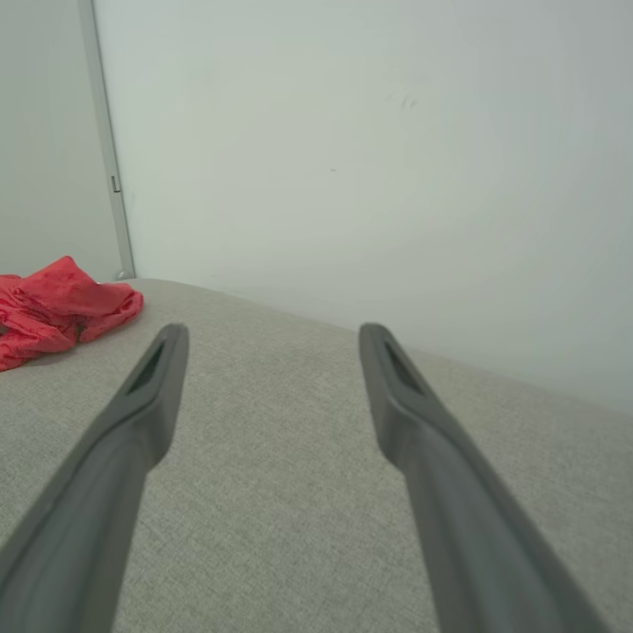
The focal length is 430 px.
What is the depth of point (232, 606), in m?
0.209
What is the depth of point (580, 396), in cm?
52.0
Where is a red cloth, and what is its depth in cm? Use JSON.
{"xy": [56, 309], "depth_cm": 41.7}
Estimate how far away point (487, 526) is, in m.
0.060
